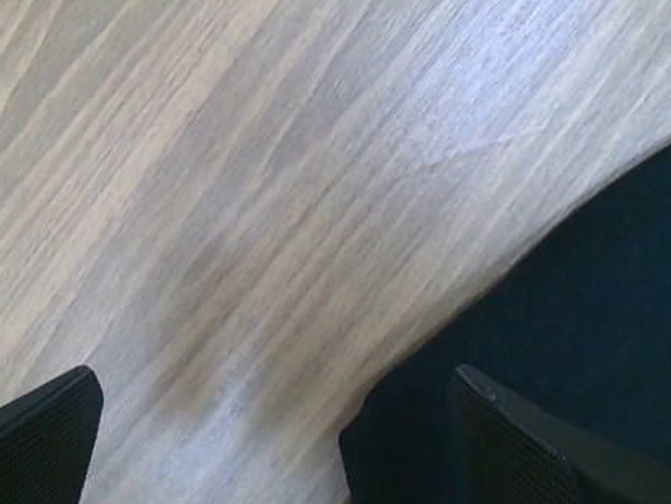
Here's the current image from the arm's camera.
Query: What's the straight-line gap from fingertip to the black cloth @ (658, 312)?
[A] 4.8 in
[B] 9.5 in
Result: [A] 4.8 in
